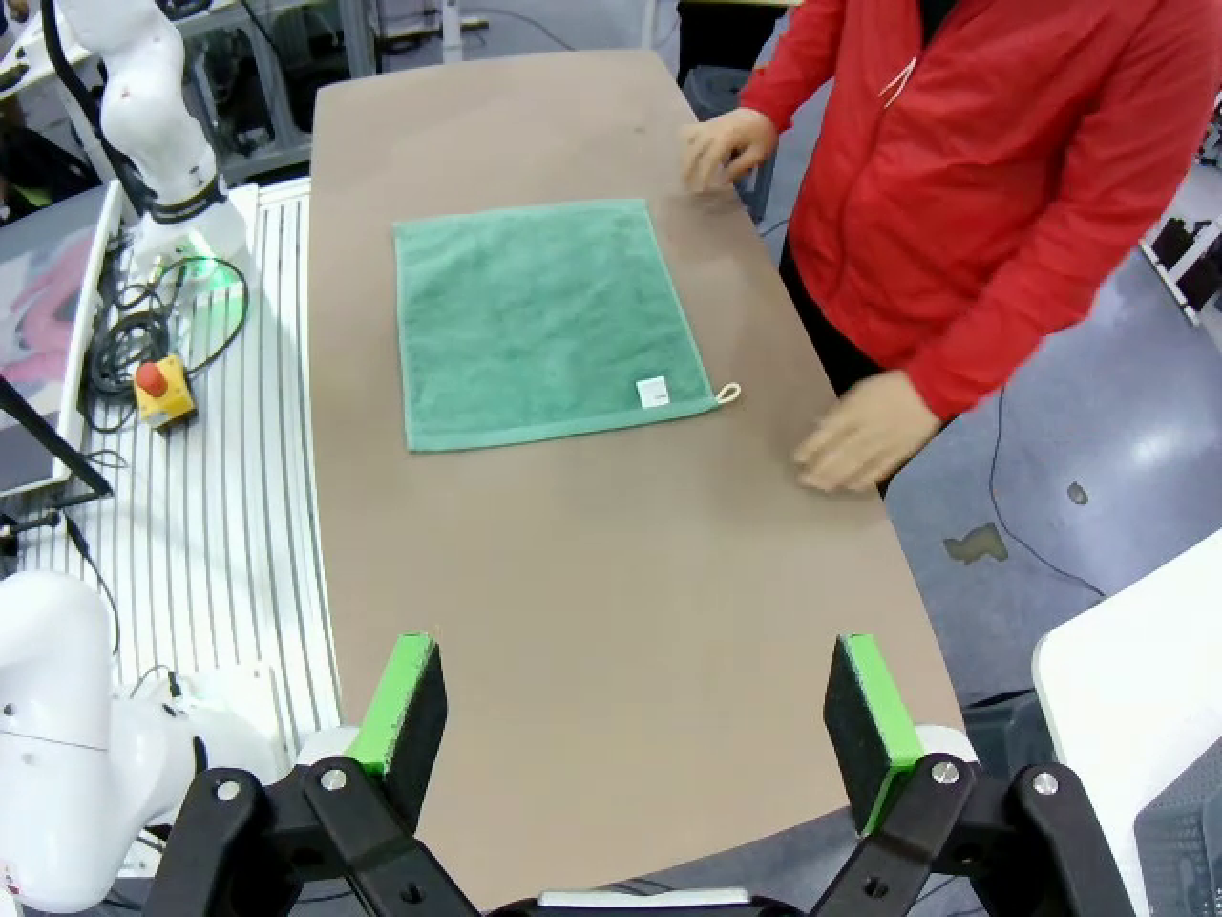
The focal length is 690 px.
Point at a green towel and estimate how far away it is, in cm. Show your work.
Position in the image: (537, 310)
Edges: (399, 339), (678, 306)
Size in the image = √((678 - 399)² + (339 - 306)²) = 281 px
Actual size ≈ 33.4 cm
Depth = focal length × actual size / size in the image = 690 × 33.4 / 281 = 82.0 cm
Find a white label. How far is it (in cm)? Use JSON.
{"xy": [652, 390], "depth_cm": 76.7}
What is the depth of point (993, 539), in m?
1.742
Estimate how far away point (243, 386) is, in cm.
87.6
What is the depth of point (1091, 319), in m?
2.185
